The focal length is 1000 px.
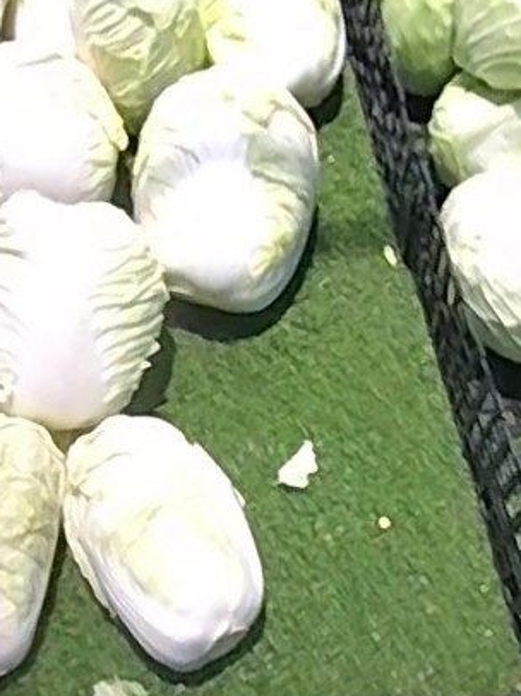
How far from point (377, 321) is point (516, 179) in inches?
6.14

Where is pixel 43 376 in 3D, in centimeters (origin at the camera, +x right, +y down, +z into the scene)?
(-14.6, 1.9, 66.7)

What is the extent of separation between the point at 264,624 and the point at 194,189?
1.005 feet

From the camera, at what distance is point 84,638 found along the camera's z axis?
2.207 ft

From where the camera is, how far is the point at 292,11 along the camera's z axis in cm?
81.9

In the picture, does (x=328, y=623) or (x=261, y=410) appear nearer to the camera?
(x=328, y=623)

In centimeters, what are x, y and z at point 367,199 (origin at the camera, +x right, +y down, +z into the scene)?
(8.8, -12.2, 84.9)

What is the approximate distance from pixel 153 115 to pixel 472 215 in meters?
0.250

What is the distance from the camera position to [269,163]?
723 mm

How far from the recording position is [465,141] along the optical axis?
0.764 metres

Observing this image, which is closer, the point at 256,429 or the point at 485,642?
the point at 485,642

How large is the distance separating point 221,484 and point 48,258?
0.623ft

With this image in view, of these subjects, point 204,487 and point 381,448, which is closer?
point 204,487

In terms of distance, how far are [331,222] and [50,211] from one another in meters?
0.254

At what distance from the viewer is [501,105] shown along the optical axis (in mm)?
761

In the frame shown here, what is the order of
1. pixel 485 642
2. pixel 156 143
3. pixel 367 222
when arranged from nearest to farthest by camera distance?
pixel 485 642 < pixel 156 143 < pixel 367 222

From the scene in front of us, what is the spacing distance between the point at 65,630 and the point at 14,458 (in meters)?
0.131

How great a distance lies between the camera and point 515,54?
717 millimetres

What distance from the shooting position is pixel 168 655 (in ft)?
2.011

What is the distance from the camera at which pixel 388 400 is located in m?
0.767

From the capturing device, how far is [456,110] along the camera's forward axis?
0.777m

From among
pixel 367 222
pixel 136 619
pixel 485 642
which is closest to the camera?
pixel 136 619

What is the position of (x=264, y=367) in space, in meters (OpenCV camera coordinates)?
(0.003, 0.016, 0.780)
